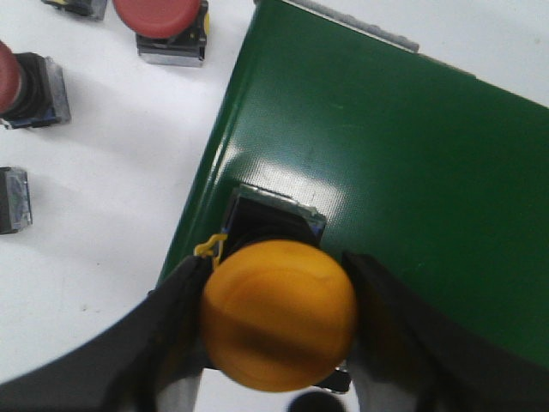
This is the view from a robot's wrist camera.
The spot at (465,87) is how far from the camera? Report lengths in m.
Estimated at 0.203 meters.
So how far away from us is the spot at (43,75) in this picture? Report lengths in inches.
Somewhere near 8.6 inches.
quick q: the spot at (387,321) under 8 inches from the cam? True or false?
True
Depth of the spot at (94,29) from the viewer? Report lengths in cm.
Its depth is about 25.1 centimeters.
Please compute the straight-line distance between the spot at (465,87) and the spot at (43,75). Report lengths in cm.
~21.2 centimeters
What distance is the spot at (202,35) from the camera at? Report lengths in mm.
220 millimeters.
